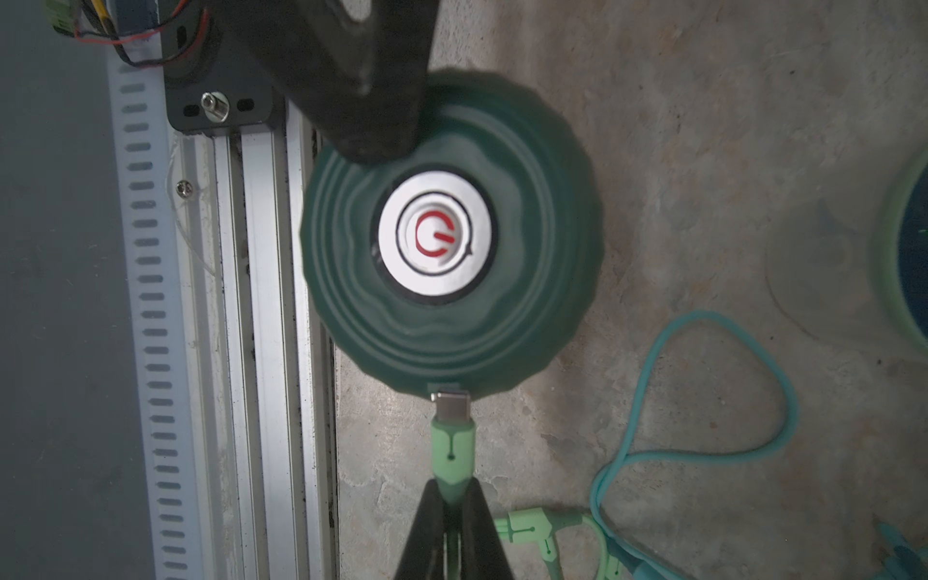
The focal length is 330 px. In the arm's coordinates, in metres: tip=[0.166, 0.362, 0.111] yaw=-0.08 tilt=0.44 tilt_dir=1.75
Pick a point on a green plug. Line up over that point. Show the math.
Green plug: pixel (454, 442)
Going straight down, the gripper lands at: (471, 393)
Gap right in the picture ≈ 0.002 m
Gap up in the picture ≈ 0.021 m, ignoring height (the point only appears below the landing spot because of the viewpoint)
Picture right, in the arm's axes = (cos(yaw), sin(yaw)) = (cos(-0.08), sin(-0.08)) = (0.997, -0.080)
Picture up, in the arm's axes = (-sin(yaw), cos(yaw)) = (0.080, 0.997)
Move = gap right · picture right + gap up · picture up = 0.002 · (0.997, -0.080) + 0.021 · (0.080, 0.997) = (0.004, 0.021) m
Target = tip + move = (0.166, 0.362) + (0.004, 0.021) = (0.170, 0.383) m
Length of the move = √(0.004² + 0.021²) = 0.021 m
Lined up to begin with (within 0.02 m)? 0.021 ≥ 0.02, so no
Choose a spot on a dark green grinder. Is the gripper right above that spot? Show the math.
Dark green grinder: pixel (452, 326)
Going straight down, the gripper lands at: (471, 393)
Gap right in the picture ≈ 0.001 m
Gap up in the picture ≈ 0.047 m
Picture right, in the arm's axes = (cos(yaw), sin(yaw)) = (cos(-0.08), sin(-0.08)) = (0.997, -0.080)
Picture up, in the arm's axes = (-sin(yaw), cos(yaw)) = (0.080, 0.997)
Move = gap right · picture right + gap up · picture up = 0.001 · (0.997, -0.080) + 0.047 · (0.080, 0.997) = (0.005, 0.047) m
Target = tip + move = (0.166, 0.362) + (0.005, 0.047) = (0.171, 0.409) m
Length of the move = √(0.005² + 0.047²) = 0.047 m
Lined up (within 0.02 m)? 0.047 ≥ 0.02, so no
